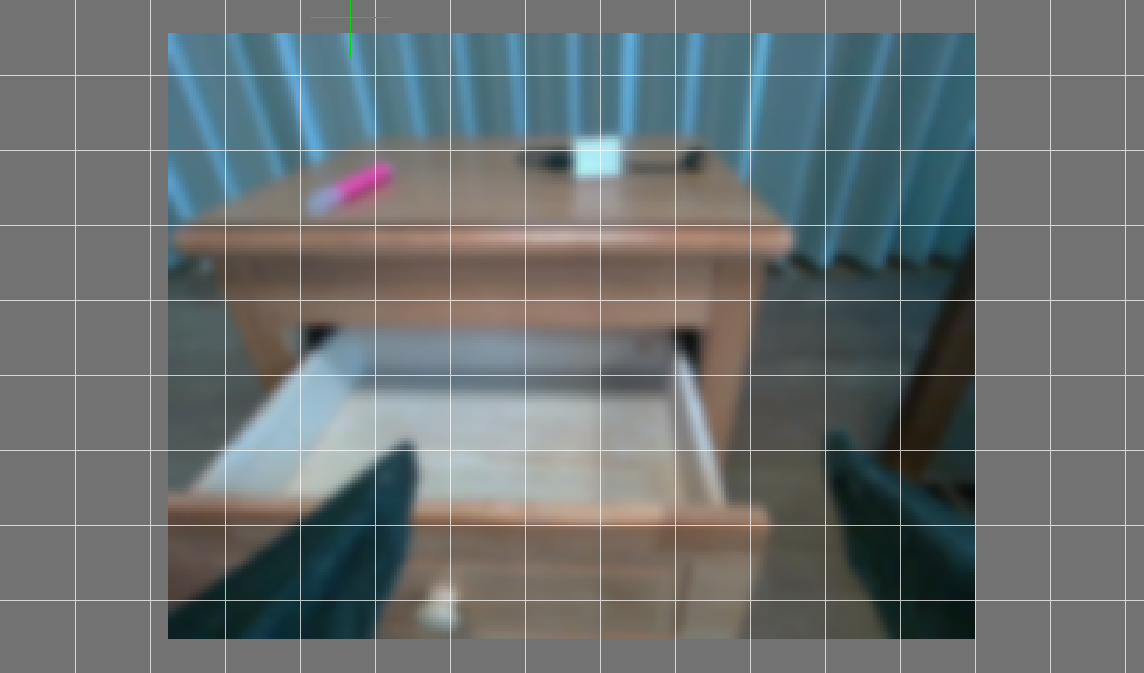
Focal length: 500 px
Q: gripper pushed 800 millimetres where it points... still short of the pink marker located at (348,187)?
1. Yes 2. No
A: 2.
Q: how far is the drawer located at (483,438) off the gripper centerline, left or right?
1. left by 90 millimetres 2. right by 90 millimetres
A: 1.
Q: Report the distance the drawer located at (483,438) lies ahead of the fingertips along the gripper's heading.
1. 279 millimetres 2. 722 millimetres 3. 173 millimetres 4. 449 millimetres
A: 1.
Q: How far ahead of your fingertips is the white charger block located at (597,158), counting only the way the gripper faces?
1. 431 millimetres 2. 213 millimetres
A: 1.
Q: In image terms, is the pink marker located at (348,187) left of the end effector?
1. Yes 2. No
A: 1.
